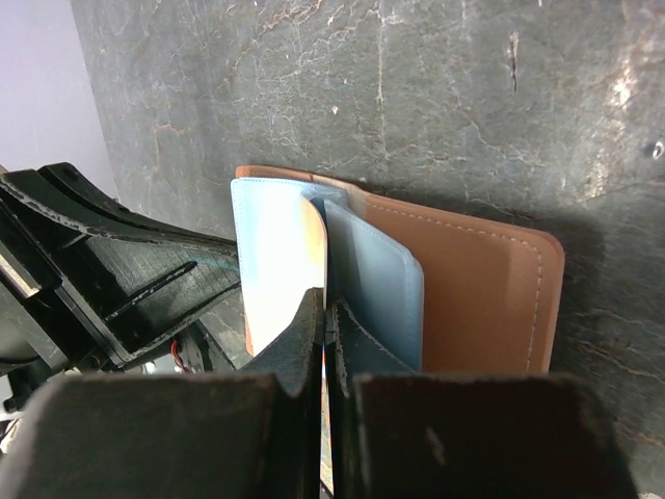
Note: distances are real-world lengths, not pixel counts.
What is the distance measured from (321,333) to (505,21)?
0.270 ft

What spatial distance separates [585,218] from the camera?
0.085m

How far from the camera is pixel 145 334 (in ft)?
0.665

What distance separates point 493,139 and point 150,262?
16.5cm

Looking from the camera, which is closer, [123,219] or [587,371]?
[587,371]

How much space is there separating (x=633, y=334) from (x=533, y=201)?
0.034m

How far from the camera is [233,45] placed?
18.6 cm

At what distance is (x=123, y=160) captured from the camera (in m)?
0.478

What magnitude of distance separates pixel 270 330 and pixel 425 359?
93 millimetres

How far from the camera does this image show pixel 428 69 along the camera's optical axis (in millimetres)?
106

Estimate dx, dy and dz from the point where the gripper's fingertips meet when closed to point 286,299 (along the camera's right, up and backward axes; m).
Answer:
(-0.018, -0.005, -0.036)

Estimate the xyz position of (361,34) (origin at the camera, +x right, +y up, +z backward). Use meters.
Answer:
(0.009, 0.065, -0.121)

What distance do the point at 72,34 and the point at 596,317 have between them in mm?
671

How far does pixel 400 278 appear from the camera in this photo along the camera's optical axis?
0.392 feet

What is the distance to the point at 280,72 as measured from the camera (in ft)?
0.530

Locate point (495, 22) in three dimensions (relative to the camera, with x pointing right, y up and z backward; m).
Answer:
(0.036, 0.050, -0.089)

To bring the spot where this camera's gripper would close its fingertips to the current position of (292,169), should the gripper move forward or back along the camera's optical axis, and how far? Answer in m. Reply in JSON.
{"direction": "forward", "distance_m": 0.024}

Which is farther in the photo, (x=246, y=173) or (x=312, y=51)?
(x=246, y=173)

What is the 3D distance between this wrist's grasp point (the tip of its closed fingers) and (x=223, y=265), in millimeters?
75

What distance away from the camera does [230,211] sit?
24.6 centimetres

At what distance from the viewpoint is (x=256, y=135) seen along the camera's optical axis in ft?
0.633

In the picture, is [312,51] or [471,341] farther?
[312,51]

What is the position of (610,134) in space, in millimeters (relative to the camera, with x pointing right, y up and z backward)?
(54, 22, -77)

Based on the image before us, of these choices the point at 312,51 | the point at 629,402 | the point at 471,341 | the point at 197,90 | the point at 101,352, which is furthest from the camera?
the point at 197,90

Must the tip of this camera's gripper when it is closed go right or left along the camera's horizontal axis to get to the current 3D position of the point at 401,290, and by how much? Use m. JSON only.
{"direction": "right", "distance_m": 0.023}

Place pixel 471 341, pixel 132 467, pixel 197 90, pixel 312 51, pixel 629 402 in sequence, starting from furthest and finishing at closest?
1. pixel 197 90
2. pixel 312 51
3. pixel 471 341
4. pixel 629 402
5. pixel 132 467

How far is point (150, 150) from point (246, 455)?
1.245 feet
